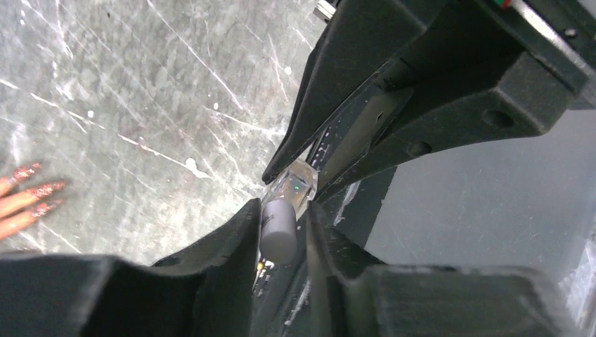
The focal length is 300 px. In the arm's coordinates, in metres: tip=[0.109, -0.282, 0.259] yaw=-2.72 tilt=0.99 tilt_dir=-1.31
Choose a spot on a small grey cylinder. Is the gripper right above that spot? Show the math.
Small grey cylinder: pixel (278, 234)
Where the gripper would land: (284, 205)
Offset right in the picture ≈ -0.008 m
Offset up in the picture ≈ -0.011 m
Picture right, in the arm's axes = (cos(yaw), sin(yaw)) = (cos(-2.72), sin(-2.72)) = (-0.912, -0.409)
Picture up, in the arm's axes = (-sin(yaw), cos(yaw)) = (0.409, -0.912)
Move = offset right * picture right + offset up * picture up = -0.008 * (-0.912, -0.409) + (-0.011) * (0.409, -0.912) = (0.003, 0.013) m
Target = tip + move = (0.109, -0.282) + (0.003, 0.013) = (0.112, -0.269) m
Distance to move = sqrt(0.003^2 + 0.013^2) = 0.013 m
Lined up (within 0.02 m)? 0.013 < 0.02, so yes
